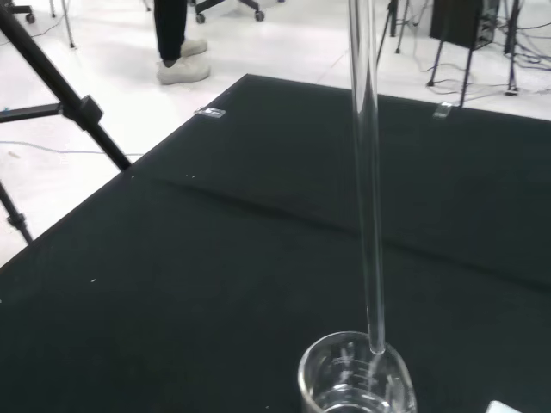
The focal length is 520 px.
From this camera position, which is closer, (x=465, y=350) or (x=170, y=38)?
(x=465, y=350)

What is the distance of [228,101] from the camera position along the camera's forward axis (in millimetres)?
839

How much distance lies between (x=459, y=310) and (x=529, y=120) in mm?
386

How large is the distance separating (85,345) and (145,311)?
0.059 metres

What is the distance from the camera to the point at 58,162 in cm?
201.1

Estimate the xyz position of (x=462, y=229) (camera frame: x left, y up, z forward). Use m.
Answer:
(-0.200, -0.024, 0.572)

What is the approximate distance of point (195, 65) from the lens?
2537 millimetres

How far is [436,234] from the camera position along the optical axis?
0.567 meters

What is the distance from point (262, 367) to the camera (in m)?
0.445

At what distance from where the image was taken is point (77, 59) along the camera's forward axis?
9.258 ft

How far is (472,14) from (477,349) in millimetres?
2368

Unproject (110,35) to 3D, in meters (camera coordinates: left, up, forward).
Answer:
(0.970, 0.998, 3.076)

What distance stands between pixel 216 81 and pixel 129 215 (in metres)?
1.998

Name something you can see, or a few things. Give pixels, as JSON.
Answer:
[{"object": "small clear beaker", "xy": [357, 379]}]

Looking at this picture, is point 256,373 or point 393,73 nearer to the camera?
point 256,373

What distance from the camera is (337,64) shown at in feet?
8.511

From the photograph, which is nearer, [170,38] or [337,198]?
[337,198]

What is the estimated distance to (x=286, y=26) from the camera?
304.2 centimetres
